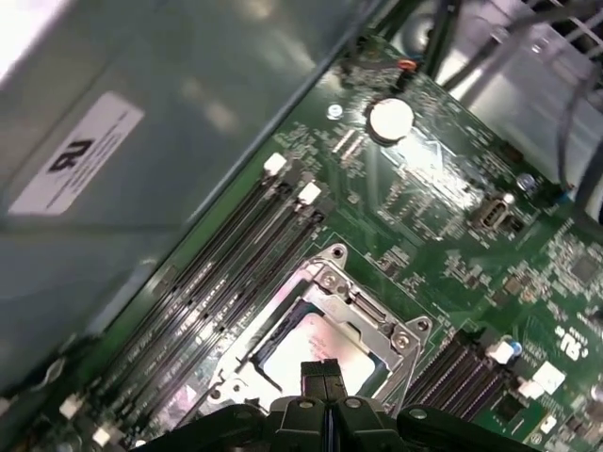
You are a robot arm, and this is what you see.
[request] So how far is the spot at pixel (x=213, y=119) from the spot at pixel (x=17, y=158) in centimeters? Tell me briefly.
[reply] I'd say 6.5cm.
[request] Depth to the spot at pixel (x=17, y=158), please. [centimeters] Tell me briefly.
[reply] It's roughly 6.2cm from the lens.
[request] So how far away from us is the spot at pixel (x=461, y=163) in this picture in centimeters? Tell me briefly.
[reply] Its depth is about 18.5cm.
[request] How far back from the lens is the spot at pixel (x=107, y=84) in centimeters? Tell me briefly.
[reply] 6.8cm, roughly.
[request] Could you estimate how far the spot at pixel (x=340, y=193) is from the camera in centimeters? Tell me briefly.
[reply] About 18.6cm.
